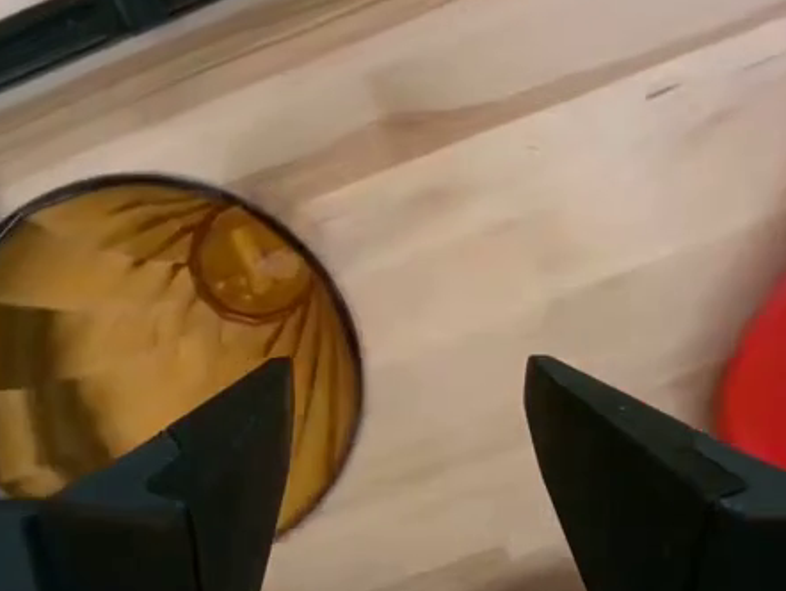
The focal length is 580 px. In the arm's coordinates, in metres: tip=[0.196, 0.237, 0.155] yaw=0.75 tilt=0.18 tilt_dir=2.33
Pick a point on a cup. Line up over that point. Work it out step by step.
Cup: pixel (139, 360)
Spot straight below the gripper: (387, 262)
Offset right in the image ≈ -0.125 m
Offset up in the image ≈ -0.049 m
Image right, in the arm's axes = (cos(yaw), sin(yaw)) = (cos(0.75), sin(0.75)) = (0.732, 0.682)
Image up, in the arm's axes = (-sin(yaw), cos(yaw)) = (-0.682, 0.732)
Move = offset right * image right + offset up * image up = -0.125 * (0.732, 0.682) + (-0.049) * (-0.682, 0.732) = (-0.058, -0.121) m
Goal = tip + move = (0.196, 0.237) + (-0.058, -0.121) = (0.138, 0.116) m
Length of the move = sqrt((-0.058)^2 + (-0.121)^2) = 0.134 m
Lined up before the move (within 0.02 m)? 0.134 >= 0.02, so no
